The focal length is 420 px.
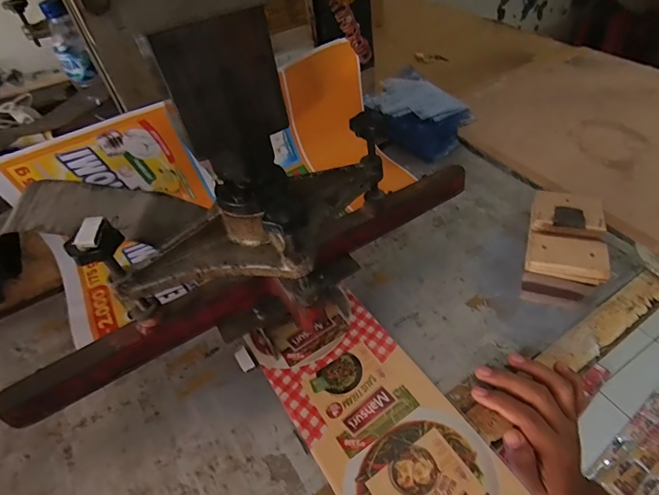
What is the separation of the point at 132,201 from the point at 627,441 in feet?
4.534

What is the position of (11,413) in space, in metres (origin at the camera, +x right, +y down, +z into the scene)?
(-0.248, 0.131, 0.351)

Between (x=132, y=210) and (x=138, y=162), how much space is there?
0.195 m

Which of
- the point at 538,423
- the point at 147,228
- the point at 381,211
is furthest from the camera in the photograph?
the point at 381,211

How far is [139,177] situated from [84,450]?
1.093 ft

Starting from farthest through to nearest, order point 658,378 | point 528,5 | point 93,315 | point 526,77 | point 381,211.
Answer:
point 528,5, point 658,378, point 526,77, point 93,315, point 381,211

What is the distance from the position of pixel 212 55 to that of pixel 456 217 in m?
0.381

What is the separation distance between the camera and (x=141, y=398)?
424 millimetres

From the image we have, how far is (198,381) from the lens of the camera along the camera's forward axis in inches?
16.83

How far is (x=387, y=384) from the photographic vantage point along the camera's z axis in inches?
15.37

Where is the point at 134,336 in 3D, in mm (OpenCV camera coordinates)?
(-165, 76, 373)

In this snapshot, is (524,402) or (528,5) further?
(528,5)

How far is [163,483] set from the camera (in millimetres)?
363

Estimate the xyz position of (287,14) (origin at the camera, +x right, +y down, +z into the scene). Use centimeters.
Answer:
(-5.2, -29.5, 53.4)

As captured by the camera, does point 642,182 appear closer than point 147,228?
No

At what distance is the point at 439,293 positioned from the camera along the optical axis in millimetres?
459

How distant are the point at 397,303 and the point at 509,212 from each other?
213mm

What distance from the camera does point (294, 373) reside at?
414mm

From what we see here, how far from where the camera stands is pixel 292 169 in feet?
2.147

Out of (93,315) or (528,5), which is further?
(528,5)

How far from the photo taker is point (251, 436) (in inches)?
14.94

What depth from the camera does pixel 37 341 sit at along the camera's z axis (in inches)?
19.35

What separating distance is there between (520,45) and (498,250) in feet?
2.123
